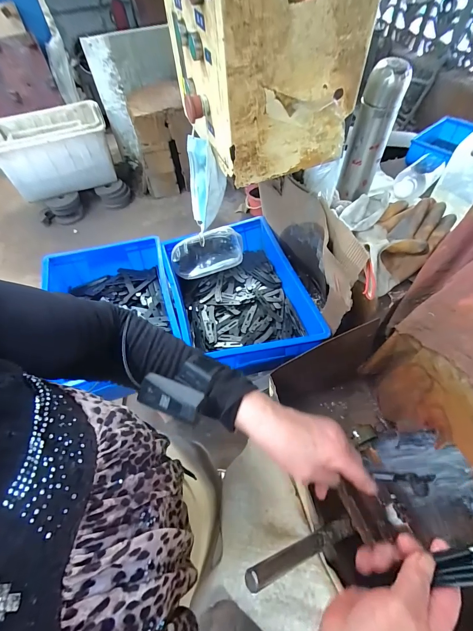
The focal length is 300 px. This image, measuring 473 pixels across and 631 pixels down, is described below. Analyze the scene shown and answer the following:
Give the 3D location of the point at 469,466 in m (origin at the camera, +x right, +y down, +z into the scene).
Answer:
(0.322, 0.209, 0.416)

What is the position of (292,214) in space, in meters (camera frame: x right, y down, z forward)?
(0.135, -0.241, 0.723)

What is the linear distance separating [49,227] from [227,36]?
2.289 metres

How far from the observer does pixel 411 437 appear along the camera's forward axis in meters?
0.505

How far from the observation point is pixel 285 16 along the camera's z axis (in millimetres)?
350

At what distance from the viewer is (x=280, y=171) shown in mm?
487

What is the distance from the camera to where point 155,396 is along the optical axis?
0.302 metres

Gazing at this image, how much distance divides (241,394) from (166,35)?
184.7cm

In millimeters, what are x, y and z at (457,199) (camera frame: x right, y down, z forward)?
(473, -248, 644)

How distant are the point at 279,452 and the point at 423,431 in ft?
1.040

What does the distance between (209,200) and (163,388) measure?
370 millimetres

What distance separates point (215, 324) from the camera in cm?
76.2

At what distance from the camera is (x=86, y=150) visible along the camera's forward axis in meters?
1.754

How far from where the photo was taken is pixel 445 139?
84.0cm

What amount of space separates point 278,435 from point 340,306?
15.57 inches

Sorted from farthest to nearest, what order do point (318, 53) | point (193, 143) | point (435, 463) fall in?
point (193, 143), point (435, 463), point (318, 53)

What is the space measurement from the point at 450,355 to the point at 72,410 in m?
0.452

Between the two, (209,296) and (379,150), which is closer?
(379,150)

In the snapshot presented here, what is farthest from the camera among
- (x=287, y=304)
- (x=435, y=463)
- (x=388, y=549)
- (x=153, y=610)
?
(x=287, y=304)

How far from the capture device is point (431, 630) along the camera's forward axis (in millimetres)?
226

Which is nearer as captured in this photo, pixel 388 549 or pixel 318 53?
pixel 388 549

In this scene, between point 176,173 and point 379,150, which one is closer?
point 379,150

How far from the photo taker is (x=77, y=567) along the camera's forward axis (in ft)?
0.593
